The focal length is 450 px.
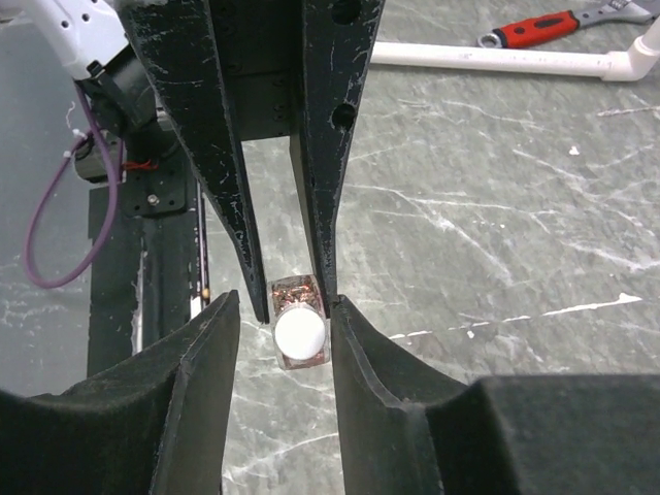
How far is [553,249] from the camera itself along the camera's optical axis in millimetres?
488

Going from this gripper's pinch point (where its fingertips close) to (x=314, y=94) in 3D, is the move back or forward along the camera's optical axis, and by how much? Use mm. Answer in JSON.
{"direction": "back", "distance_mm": 19}

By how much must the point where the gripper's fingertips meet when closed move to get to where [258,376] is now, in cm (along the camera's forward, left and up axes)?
(28.5, 5.4, -10.8)

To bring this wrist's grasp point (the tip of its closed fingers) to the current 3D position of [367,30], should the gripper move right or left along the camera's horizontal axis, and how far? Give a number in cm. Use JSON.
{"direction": "right", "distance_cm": 2.6}

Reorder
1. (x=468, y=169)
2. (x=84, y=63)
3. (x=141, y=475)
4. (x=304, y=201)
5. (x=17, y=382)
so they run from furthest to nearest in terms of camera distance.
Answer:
(x=468, y=169) > (x=17, y=382) > (x=84, y=63) > (x=304, y=201) > (x=141, y=475)

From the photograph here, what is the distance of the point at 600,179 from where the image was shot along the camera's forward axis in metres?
0.522

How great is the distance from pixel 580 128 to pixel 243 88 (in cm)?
53.2

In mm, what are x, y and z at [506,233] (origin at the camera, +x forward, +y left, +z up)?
(495, -189, 15)

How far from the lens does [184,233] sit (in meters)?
0.492

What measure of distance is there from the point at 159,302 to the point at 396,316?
0.246m

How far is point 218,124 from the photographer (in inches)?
5.12

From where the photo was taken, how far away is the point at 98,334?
0.442 metres

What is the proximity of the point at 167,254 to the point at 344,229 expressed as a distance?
0.647ft

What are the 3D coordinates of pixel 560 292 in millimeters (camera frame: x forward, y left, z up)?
(469, -233, -45)

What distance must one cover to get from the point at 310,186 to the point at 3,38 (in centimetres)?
71.7

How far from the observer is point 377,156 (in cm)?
53.4

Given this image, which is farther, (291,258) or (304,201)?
(291,258)

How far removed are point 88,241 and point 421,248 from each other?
36.9cm

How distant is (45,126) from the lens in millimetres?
548

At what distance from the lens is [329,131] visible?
0.456ft

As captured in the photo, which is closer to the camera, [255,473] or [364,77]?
[364,77]

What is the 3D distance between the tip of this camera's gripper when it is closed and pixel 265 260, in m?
0.337

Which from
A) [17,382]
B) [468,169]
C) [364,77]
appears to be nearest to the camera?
[364,77]

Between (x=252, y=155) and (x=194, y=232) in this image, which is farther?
(x=252, y=155)

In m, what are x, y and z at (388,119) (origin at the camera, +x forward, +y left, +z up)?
(0.555, -0.071, 0.158)

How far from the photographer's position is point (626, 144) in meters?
0.541

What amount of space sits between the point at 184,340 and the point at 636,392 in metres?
0.086
